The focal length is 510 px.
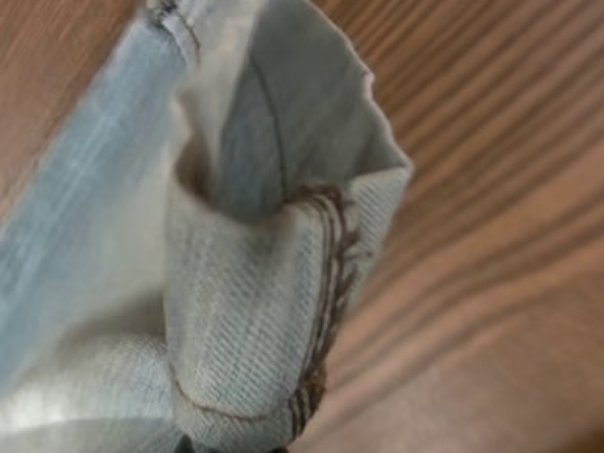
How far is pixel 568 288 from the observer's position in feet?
0.708

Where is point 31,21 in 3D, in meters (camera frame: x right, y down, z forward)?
(-0.121, -0.093, 0.216)

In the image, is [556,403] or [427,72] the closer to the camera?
[427,72]

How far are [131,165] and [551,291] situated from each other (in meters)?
0.188

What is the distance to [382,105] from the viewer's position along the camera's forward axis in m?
0.205

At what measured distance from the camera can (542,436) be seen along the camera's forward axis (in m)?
0.239

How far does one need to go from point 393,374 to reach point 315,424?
5.1 centimetres

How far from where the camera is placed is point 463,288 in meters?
0.223

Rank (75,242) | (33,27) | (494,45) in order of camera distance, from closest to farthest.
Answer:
(494,45)
(33,27)
(75,242)

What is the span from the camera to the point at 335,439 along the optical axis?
0.260 m

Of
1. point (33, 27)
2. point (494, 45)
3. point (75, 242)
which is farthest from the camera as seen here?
point (75, 242)

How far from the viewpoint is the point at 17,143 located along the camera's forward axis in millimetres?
237

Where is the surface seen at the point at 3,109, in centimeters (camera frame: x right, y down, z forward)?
(-14.6, -5.8, 23.3)

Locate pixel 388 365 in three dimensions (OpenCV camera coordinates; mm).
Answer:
(40, 65, 241)

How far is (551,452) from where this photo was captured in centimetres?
24.1

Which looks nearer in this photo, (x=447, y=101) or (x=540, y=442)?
(x=447, y=101)

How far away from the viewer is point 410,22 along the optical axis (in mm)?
194

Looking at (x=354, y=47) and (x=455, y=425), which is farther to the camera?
(x=455, y=425)

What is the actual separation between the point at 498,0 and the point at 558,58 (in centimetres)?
2.9

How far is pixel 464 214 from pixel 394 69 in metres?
0.064

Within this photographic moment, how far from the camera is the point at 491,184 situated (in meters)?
0.208

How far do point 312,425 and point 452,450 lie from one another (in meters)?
0.068

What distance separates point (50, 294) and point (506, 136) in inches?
8.70
